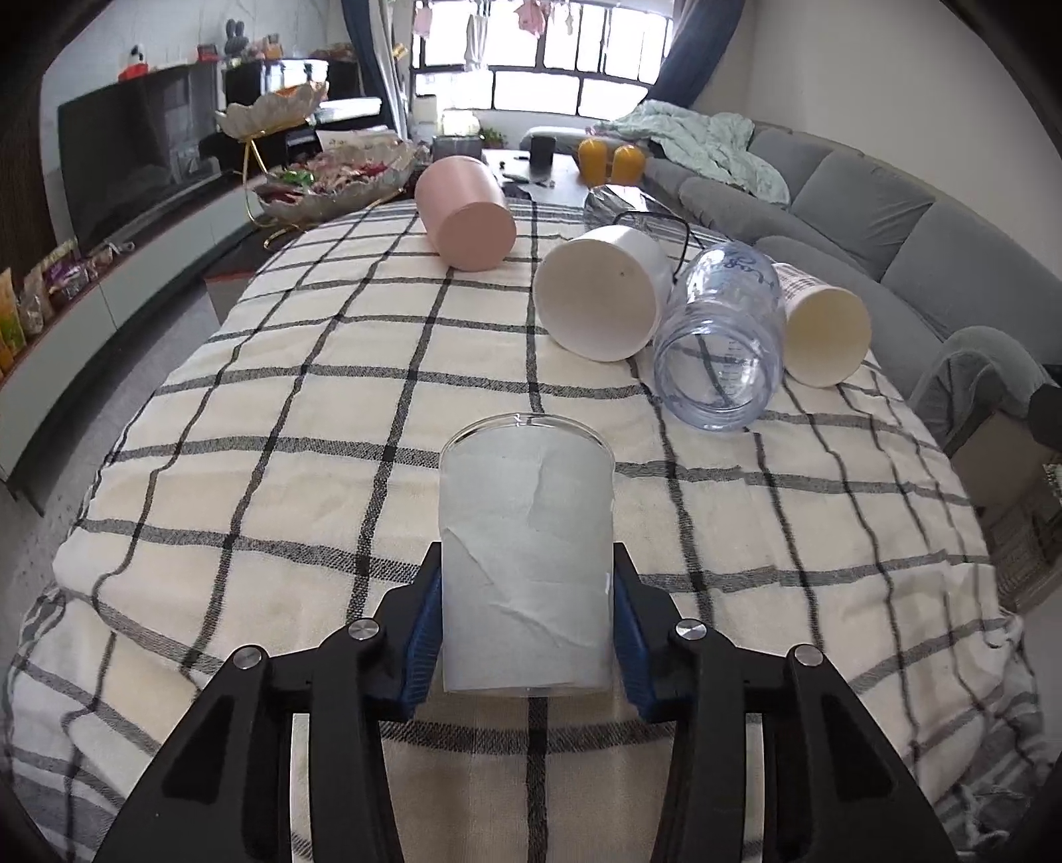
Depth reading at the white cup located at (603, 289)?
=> 18.7 cm
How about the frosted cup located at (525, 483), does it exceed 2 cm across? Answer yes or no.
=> yes
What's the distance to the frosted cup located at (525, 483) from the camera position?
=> 9.6 cm
